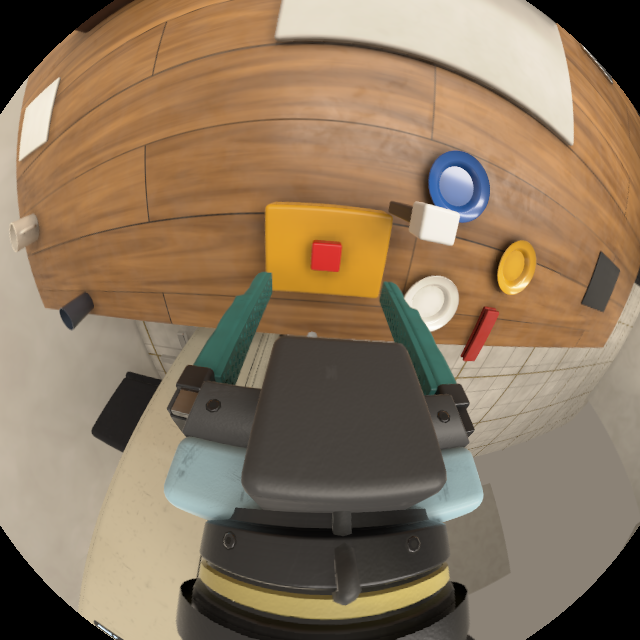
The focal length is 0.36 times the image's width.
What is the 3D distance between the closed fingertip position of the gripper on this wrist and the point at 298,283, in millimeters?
146

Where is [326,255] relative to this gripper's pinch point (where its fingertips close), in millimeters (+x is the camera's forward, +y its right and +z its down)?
(99, 2, -52)

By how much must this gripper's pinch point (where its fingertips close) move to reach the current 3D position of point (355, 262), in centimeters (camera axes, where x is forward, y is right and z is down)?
(12.1, 4.1, -5.0)

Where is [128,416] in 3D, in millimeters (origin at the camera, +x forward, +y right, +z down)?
(753, -912, 460)

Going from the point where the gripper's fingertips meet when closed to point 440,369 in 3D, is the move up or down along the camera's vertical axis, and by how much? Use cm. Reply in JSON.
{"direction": "down", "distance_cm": 4.6}

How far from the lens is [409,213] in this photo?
0.594 ft

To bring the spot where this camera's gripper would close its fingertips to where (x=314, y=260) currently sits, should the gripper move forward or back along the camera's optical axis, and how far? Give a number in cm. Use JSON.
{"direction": "forward", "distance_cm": 10.3}

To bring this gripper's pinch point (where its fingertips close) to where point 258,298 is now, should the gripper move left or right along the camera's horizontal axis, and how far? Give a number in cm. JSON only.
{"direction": "left", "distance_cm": 4.1}

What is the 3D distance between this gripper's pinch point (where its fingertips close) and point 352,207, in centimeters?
16.7

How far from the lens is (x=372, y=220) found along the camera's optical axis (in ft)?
0.84

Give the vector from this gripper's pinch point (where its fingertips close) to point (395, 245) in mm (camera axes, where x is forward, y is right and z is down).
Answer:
(153, 108, -87)

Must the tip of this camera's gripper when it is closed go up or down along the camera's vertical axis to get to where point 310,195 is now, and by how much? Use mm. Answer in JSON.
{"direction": "up", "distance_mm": 147}

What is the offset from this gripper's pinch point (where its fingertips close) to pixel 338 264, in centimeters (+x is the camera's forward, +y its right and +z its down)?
(10.5, 1.7, -4.3)

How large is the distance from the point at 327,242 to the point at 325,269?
0.03m

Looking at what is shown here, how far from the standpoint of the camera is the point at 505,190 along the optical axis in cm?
24.7

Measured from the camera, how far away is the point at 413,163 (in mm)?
249

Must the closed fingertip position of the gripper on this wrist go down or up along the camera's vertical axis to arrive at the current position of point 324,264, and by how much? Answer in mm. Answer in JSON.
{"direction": "up", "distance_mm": 43}

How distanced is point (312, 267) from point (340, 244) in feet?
0.14

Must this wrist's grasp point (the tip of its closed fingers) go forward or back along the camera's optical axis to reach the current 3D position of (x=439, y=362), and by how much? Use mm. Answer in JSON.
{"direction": "back", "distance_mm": 75}

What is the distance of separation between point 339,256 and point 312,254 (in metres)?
0.03
